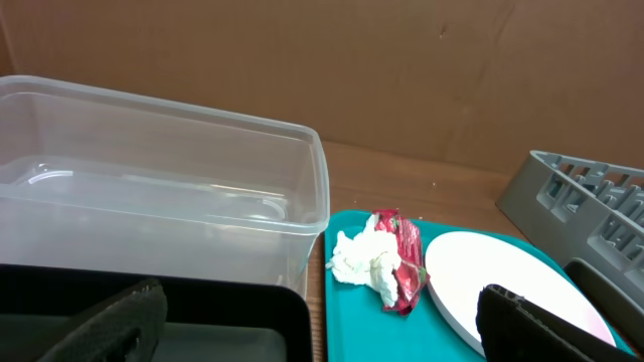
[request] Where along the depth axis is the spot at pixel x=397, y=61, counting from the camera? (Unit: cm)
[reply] 55.9 cm
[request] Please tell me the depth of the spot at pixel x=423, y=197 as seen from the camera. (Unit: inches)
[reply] 20.5 in
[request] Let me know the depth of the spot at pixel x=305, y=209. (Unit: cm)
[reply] 33.9 cm
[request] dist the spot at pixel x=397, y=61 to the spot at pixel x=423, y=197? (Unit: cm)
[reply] 23.6 cm
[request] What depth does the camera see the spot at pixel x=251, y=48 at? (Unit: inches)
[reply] 21.2 in
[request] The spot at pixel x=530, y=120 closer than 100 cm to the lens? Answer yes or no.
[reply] yes
